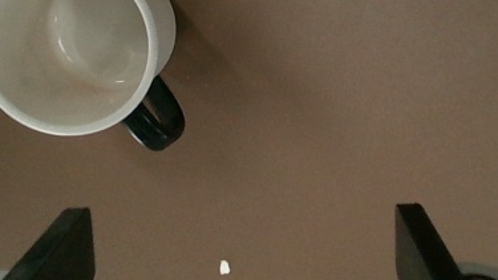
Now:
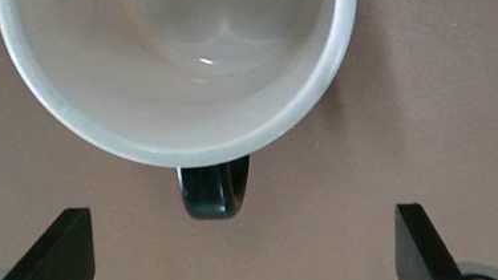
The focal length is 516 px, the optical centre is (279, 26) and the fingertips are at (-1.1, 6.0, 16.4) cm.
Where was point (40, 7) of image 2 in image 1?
[16, 91]
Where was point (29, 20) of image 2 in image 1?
[13, 98]
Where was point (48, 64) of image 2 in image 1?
[33, 113]
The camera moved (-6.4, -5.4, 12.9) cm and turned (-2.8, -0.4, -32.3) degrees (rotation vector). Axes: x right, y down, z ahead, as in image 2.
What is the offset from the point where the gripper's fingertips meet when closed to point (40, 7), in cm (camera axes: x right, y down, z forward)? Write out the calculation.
Same point in image 1: (16, 91)
Lens distortion: small
Corrected for the turn = (16, 91) rotated by (2.8, 0.4, 32.3) degrees = (33, -82)
Parallax in y = -82 - 7 = -89 px
Pixels from centre = -82 - 26 = -108 px
Depth = (focal length · move down - pixels from centre · move ahead) / parallax = (516 · (-5.4) - (-108) · 12.9) / (-89) = (-2786.4 - (-1393.2)) / (-89) = -1393.2 / (-89) = 15.7 cm
Right of the camera = (x - centre x) · depth / focal length = (40 - 279) · 15.7 / 516 = -7.3 cm
Down from the camera = (y - centre y) · depth / focal length = (7 - 26) · 15.7 / 516 = -0.6 cm
From the fingertips = (right, down, depth) - fingertips = (-7.3, -0.6, 15.7) - (-1.1, 6.0, 16.4) = (-6.2, -6.6, -0.7) cm
Would closing now pinch that exact spot? no
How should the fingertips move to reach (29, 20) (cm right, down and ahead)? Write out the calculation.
Same point in image 1: (13, 98)
Lens distortion: small
Corrected for the turn = (13, 98) rotated by (2.8, 0.4, 32.3) degrees = (27, -78)
Parallax in y = -78 - 20 = -98 px
Pixels from centre = -78 - 26 = -104 px
Depth = (focal length · move down - pixels from centre · move ahead) / parallax = (516 · (-5.4) - (-104) · 12.9) / (-98) = (-2786.4 - (-1341.6)) / (-98) = -1444.8 / (-98) = 14.7 cm
Right of the camera = (x - centre x) · depth / focal length = (29 - 279) · 14.7 / 516 = -7.1 cm
Down from the camera = (y - centre y) · depth / focal length = (20 - 26) · 14.7 / 516 = -0.2 cm
From the fingertips = (right, down, depth) - fingertips = (-7.1, -0.2, 14.7) - (-1.1, 6.0, 16.4) = (-6.0, -6.2, -1.7) cm
Would closing now pinch that exact spot? no
